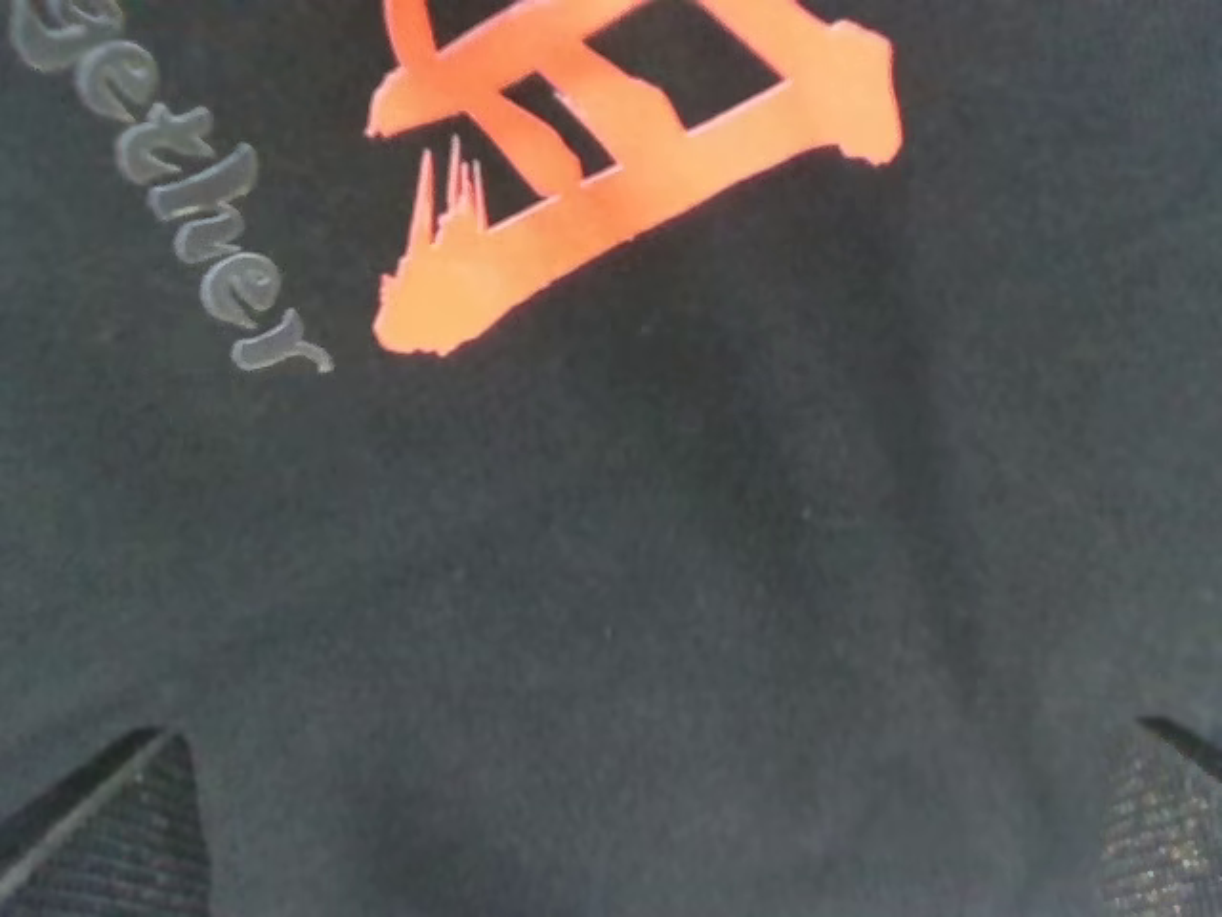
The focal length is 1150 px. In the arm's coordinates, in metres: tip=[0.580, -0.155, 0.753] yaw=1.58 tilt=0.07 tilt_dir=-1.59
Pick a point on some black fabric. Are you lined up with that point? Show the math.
Black fabric: at (766, 581)
Going straight down, the gripper lands at: (658, 623)
Offset right in the picture ≈ 0.014 m
Offset up in the picture ≈ 0.007 m
Picture right, in the arm's axes = (cos(yaw), sin(yaw)) = (cos(1.58), sin(1.58)) = (-0.009, 1.000)
Picture up, in the arm's axes = (-sin(yaw), cos(yaw)) = (-1.000, -0.009)
Move = offset right × picture right + offset up × picture up = 0.014 × (-0.009, 1.000) + 0.007 × (-1.000, -0.009) = (-0.007, 0.014) m
Goal = tip + move = (0.580, -0.155) + (-0.007, 0.014) = (0.573, -0.141) m
Length of the move = √((-0.007)² + 0.014²) = 0.016 m
Lined up (within 0.02 m)? 0.016 < 0.02, so yes
